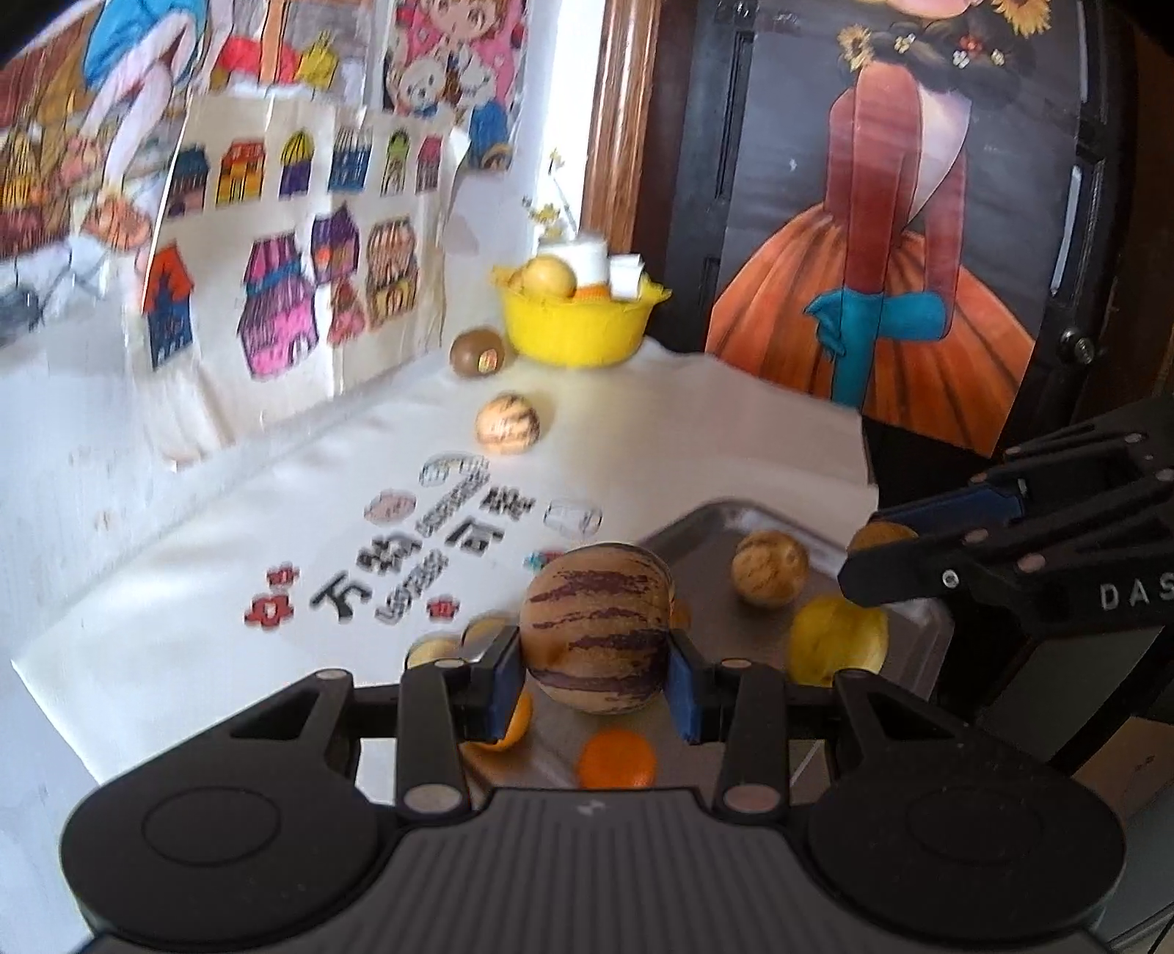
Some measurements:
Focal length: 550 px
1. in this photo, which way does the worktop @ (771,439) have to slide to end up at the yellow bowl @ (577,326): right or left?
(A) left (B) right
(A)
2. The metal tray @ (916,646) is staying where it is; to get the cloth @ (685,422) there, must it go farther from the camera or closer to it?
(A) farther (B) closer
(B)
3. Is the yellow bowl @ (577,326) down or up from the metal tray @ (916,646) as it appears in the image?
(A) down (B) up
(B)
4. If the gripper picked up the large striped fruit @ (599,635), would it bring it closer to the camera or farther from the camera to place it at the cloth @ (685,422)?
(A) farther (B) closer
(A)
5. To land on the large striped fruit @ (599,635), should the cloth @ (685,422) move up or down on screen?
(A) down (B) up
(A)
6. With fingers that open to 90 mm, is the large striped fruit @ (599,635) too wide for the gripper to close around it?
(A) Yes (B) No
(B)
